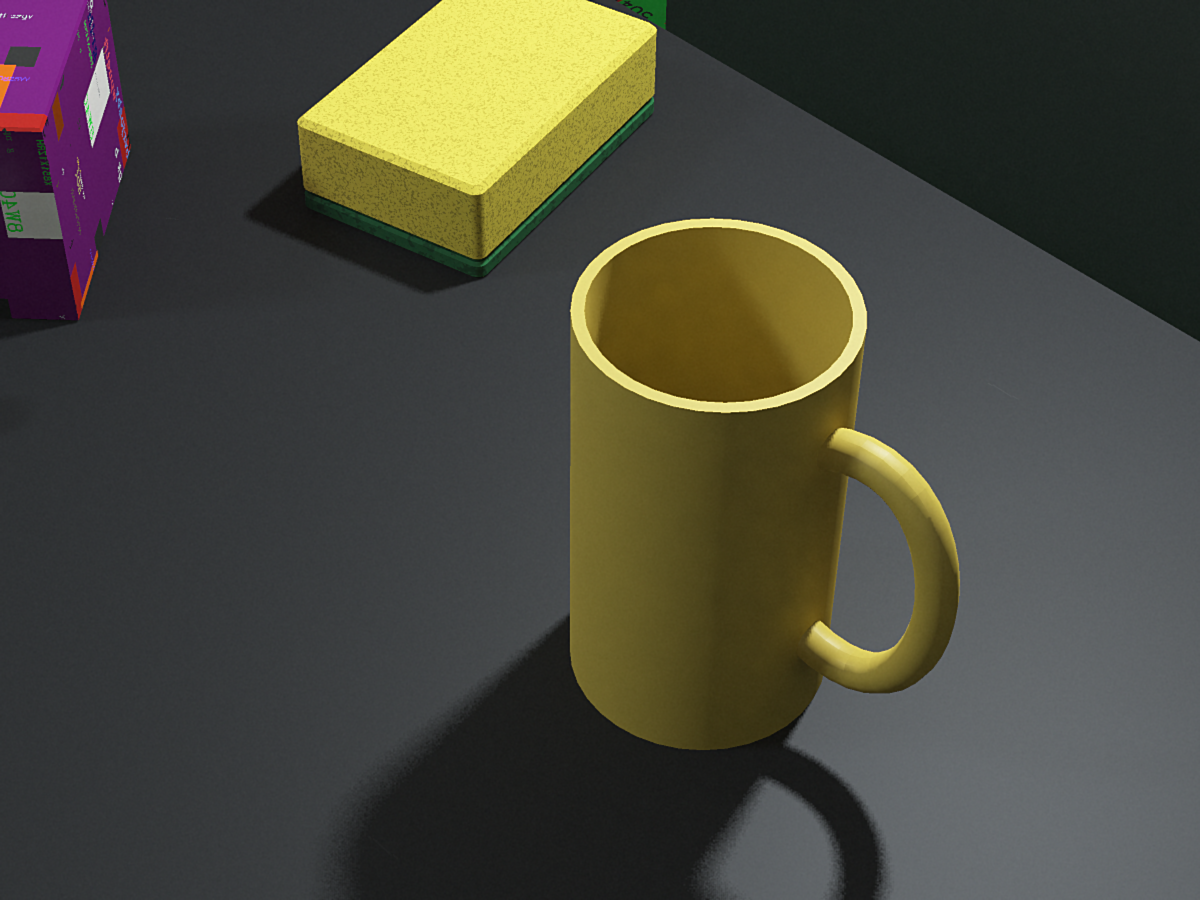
<question>what is the distance from camera to the sponge near column 477, row 124 minus the distance to the mug near column 728, row 486
Give it in cm. A rough figure will do. Format: JSON</question>
<answer>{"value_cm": 19}</answer>
<question>Estimate, in the real 3D scene, the distance from the surface at column 482, row 42 to the sponge near column 477, row 124. Give it in cm. A rough figure will do. Format: JSON</question>
<answer>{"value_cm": 4}</answer>
<question>What distance separates the surface at column 462, row 18 from the camera in cm? A rough figure will do. Format: JSON</question>
<answer>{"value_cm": 74}</answer>
